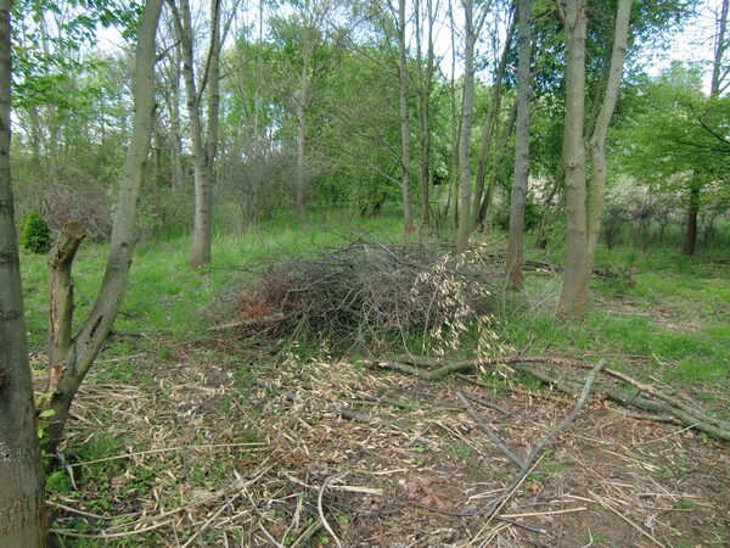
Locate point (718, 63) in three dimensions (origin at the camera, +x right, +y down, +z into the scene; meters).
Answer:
(9.67, -5.74, 11.89)

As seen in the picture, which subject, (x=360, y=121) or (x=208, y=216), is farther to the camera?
(x=360, y=121)

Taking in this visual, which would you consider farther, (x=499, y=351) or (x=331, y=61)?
(x=331, y=61)

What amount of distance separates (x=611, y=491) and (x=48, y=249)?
1246 centimetres

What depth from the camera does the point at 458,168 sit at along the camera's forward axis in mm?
13523

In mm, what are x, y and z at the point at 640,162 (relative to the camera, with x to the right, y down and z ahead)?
(6490, -2622, 10234)

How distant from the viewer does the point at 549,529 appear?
234cm

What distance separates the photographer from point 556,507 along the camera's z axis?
2.50 m

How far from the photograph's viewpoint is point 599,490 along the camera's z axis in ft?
8.72

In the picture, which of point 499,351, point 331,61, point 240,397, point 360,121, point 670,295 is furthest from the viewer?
point 331,61

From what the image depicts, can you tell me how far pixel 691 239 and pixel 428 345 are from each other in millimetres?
12059

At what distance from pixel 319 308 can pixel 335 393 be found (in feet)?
4.01

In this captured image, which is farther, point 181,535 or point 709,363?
point 709,363

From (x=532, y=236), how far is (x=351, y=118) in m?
7.88

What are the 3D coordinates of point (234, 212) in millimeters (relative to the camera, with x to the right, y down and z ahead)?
(-3957, -1859, 13148)

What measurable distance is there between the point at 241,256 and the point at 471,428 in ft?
22.6

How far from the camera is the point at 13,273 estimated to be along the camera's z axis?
6.07ft

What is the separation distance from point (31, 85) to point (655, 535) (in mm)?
7591

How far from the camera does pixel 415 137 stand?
16.3m

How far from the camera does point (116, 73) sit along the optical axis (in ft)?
47.8

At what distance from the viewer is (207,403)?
354 centimetres

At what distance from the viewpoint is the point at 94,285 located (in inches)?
277

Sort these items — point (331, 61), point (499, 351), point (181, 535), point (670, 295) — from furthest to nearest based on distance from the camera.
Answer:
point (331, 61) → point (670, 295) → point (499, 351) → point (181, 535)
